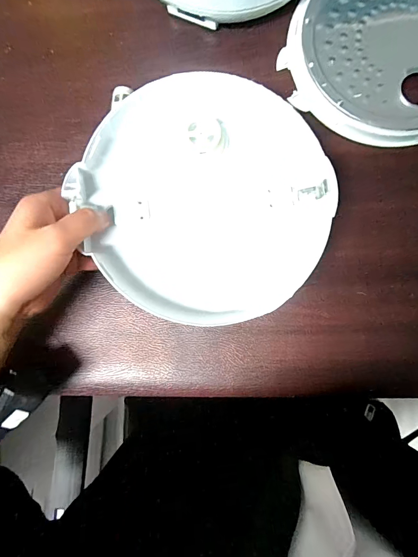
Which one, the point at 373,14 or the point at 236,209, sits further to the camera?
the point at 373,14

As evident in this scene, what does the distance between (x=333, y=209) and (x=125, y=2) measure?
0.318 meters

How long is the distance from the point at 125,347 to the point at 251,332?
4.91 inches

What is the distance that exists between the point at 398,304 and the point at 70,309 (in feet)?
1.063

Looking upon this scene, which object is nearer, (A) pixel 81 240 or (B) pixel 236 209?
(A) pixel 81 240

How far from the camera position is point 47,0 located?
345 mm

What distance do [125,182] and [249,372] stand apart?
20.8 centimetres

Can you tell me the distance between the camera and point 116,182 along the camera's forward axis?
0.891 ft

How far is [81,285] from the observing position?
1.041ft

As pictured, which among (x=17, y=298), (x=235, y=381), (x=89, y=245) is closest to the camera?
(x=17, y=298)

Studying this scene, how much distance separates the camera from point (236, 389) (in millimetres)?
308

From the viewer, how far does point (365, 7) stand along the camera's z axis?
0.319m

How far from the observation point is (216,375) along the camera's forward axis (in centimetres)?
30.9

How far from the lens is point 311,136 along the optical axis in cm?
27.0

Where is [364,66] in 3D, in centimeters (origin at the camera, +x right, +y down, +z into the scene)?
(15.5, -21.1, 31.6)

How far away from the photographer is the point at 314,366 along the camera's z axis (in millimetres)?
309

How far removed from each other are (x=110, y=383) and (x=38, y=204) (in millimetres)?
176

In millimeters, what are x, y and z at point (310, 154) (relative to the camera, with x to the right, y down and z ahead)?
(87, -106, 273)

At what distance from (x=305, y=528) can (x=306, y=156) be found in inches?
10.37

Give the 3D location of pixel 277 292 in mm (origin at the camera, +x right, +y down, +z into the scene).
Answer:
(58, 12, 270)

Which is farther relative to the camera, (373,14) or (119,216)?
(373,14)

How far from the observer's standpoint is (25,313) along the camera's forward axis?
0.236 meters

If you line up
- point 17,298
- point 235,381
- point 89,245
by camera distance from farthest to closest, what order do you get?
point 235,381 > point 89,245 > point 17,298
